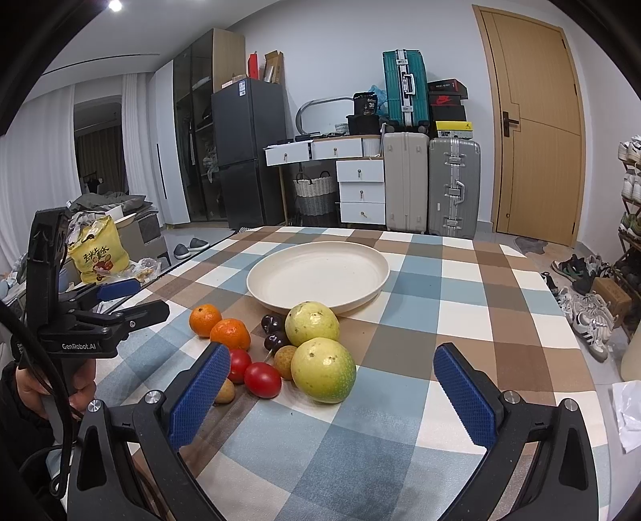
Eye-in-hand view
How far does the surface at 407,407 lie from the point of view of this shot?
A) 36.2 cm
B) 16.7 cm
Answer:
B) 16.7 cm
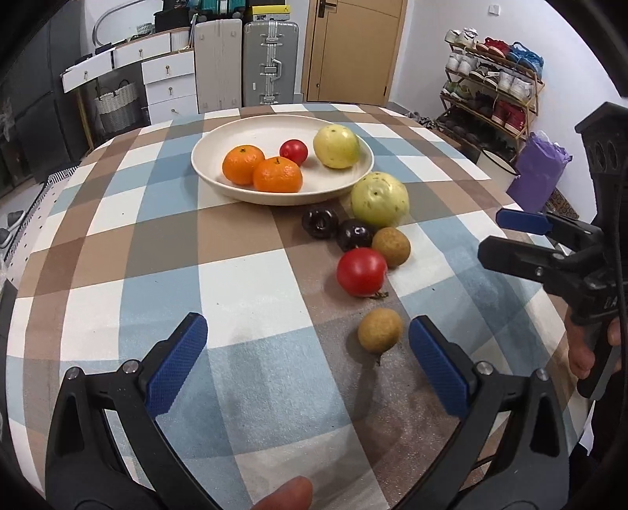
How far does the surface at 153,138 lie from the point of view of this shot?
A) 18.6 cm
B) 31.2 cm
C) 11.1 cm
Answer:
B) 31.2 cm
